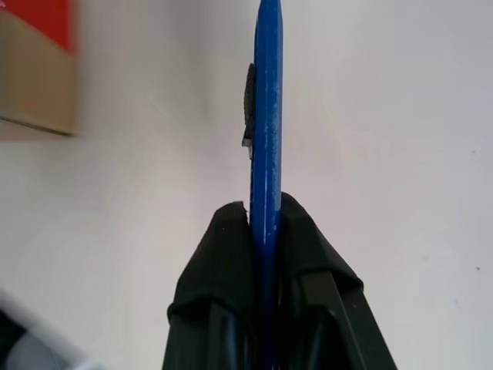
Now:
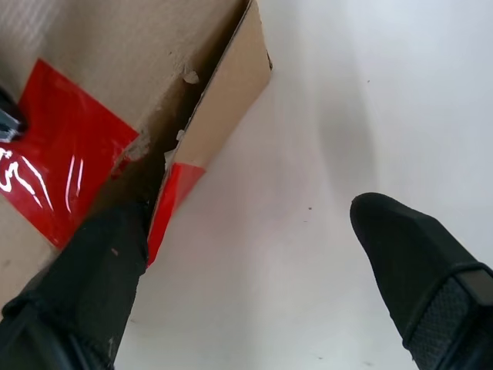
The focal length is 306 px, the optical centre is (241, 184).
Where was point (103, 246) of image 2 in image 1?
on the gripper
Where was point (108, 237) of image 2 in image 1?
on the gripper
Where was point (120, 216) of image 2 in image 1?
on the gripper
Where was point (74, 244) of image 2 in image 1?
on the gripper
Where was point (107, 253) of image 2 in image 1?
on the gripper
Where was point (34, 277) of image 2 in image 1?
on the gripper
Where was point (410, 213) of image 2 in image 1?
on the gripper
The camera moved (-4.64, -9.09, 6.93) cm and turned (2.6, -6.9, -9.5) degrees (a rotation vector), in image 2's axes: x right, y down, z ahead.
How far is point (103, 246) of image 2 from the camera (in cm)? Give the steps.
Same point in image 1: it moves with the camera, so can't triangulate
Estimated depth ≈ 6.7 cm
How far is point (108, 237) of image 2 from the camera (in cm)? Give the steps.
Same point in image 1: it moves with the camera, so can't triangulate
Estimated depth ≈ 7.0 cm
